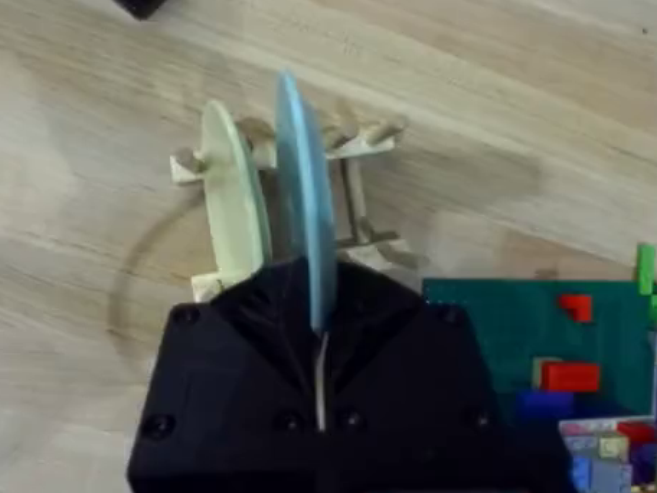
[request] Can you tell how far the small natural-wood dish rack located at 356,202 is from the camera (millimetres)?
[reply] It's 315 mm away.
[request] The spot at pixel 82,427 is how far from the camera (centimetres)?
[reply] 29.8 cm.
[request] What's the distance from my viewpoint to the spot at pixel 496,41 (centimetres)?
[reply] I'd say 32.8 cm.
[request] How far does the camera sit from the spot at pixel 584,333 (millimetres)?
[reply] 344 mm or so.
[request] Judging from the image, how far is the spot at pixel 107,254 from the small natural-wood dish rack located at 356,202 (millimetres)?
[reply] About 146 mm apart.
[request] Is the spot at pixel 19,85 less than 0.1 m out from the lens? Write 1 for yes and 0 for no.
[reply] 0
